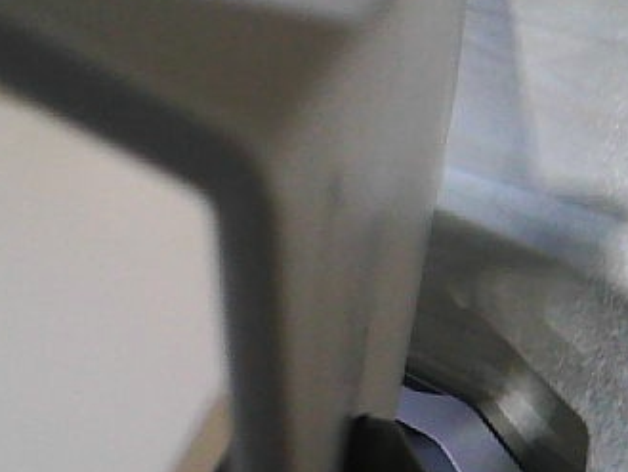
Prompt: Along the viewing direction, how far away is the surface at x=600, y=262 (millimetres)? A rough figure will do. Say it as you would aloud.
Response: seven hundred eleven millimetres

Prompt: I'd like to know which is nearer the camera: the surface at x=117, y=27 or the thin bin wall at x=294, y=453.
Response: the surface at x=117, y=27

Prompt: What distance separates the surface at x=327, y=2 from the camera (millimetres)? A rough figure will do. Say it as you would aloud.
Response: ninety-three millimetres

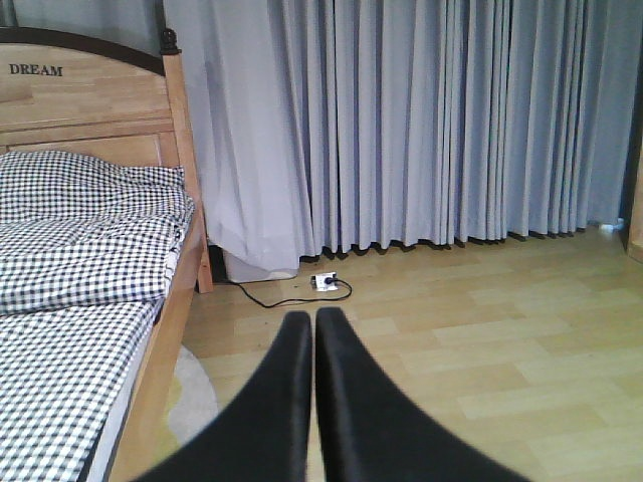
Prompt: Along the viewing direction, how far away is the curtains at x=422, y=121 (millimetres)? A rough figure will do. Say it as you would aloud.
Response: two thousand three hundred forty-three millimetres

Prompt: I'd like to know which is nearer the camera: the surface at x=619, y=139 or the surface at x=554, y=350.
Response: the surface at x=554, y=350

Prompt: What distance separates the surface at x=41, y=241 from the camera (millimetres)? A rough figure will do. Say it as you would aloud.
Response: one thousand three hundred twenty-nine millimetres

